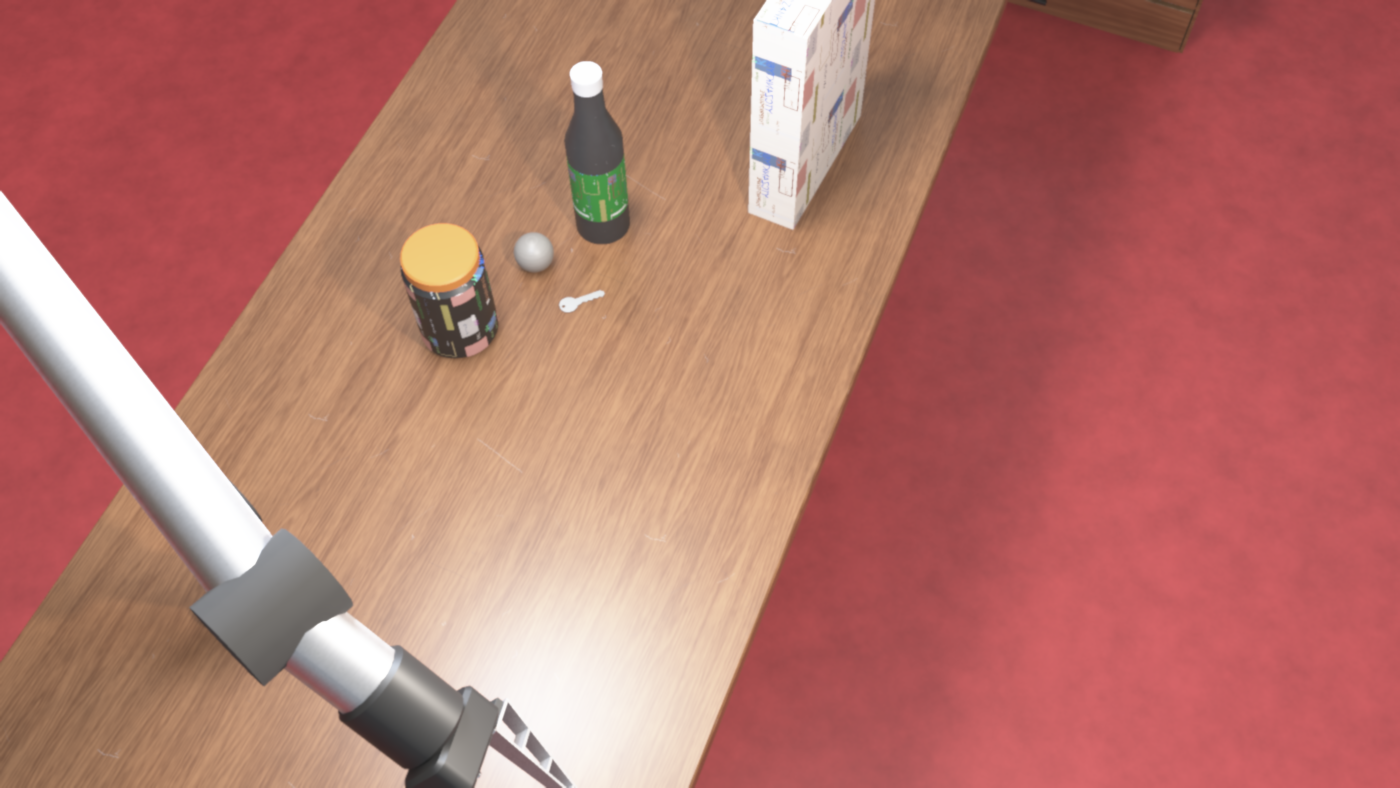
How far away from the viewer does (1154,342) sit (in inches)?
94.64

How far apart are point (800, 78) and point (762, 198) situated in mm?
201

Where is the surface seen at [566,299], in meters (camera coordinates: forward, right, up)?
(1.477, -0.142, 0.101)

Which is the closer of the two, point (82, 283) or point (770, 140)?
point (770, 140)

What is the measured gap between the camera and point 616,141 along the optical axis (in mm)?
1404

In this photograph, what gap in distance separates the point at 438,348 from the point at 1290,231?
1758 mm

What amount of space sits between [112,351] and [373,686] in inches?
9.74

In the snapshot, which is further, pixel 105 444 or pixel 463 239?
pixel 463 239

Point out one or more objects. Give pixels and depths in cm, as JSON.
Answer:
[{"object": "key", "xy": [574, 303], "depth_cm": 147.5}, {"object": "box", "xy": [803, 98], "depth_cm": 135.3}]

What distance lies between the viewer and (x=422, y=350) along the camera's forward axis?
57.05 inches

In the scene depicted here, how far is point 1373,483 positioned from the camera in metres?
2.255

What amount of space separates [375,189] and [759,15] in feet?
1.686

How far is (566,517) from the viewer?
4.413 feet

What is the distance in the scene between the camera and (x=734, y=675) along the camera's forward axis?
1260mm

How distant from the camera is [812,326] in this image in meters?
1.459

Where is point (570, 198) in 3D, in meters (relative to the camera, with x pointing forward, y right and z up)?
(1.554, -0.145, 0.219)

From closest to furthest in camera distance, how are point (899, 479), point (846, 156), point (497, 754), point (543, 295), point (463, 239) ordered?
point (497, 754)
point (463, 239)
point (543, 295)
point (846, 156)
point (899, 479)

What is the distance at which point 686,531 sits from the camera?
1336mm
